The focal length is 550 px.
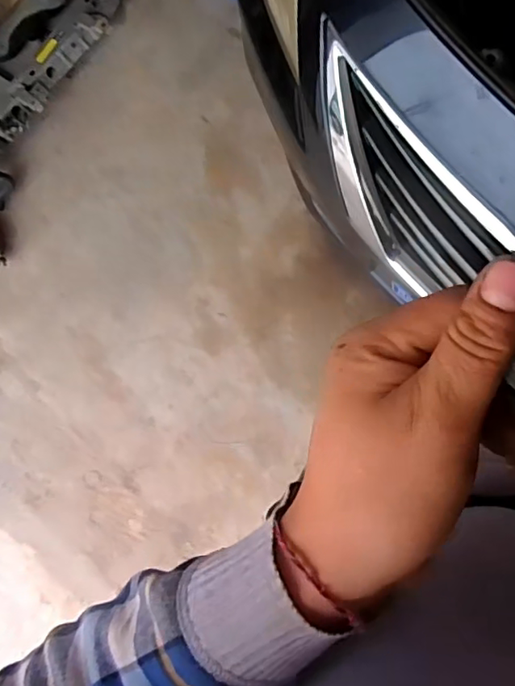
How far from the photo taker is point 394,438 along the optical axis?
0.180m

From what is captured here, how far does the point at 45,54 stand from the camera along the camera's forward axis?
4.901 ft

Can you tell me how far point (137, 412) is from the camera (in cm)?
148.6

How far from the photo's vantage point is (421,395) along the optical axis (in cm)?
18.0

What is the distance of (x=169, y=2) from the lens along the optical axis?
1.511 metres

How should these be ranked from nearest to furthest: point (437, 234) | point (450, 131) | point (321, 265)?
point (437, 234), point (450, 131), point (321, 265)

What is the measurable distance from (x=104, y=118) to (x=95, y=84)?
0.097 m

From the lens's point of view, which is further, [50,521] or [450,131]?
[50,521]

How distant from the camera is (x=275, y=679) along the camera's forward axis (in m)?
0.229

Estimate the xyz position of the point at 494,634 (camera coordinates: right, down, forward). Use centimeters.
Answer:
(10.4, 12.7, 23.3)

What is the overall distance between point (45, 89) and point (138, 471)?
1034mm

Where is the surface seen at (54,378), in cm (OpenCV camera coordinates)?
(-53.3, 9.4, 154.3)

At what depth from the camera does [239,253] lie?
4.683 ft

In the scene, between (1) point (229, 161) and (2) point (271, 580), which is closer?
(2) point (271, 580)

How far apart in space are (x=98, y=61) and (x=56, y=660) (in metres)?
1.601

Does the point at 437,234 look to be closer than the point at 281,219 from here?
Yes

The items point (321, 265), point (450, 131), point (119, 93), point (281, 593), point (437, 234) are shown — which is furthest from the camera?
point (119, 93)

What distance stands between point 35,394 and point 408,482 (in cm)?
151.2

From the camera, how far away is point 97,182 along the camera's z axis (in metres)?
1.510

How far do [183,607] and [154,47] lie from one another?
1607mm

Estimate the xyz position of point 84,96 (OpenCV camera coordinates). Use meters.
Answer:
(-0.462, -0.674, 1.540)

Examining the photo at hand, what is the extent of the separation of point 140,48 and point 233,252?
63.9 cm

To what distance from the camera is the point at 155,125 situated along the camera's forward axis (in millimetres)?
1519
